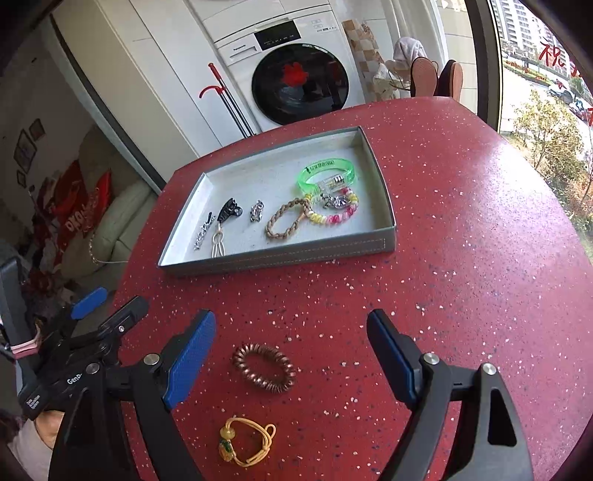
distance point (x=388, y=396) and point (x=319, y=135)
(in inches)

about 13.5 inches

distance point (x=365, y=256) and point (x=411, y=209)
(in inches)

about 3.1 inches

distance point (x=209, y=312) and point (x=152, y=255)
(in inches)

about 13.1 inches

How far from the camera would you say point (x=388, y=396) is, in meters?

about 0.136 meters

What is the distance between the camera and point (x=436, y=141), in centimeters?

about 27.1 centimeters

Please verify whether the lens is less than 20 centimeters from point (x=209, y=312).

yes

